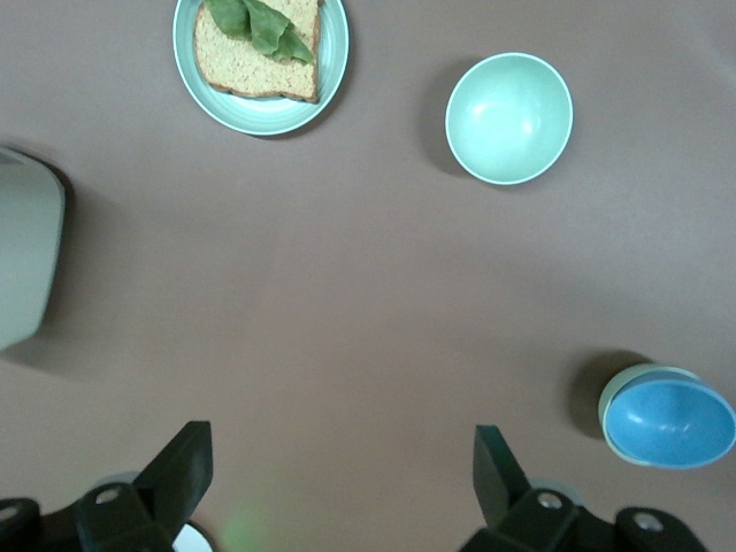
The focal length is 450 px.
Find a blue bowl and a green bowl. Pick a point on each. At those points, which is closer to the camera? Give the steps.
Blue bowl: at (665, 420), depth ≈ 57.8 cm
Green bowl: at (510, 106), depth ≈ 51.3 cm
Comparison: 51.3 < 57.8
Closer to the camera: green bowl
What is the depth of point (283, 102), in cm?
52.9
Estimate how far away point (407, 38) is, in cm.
51.2
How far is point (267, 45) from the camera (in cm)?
47.6
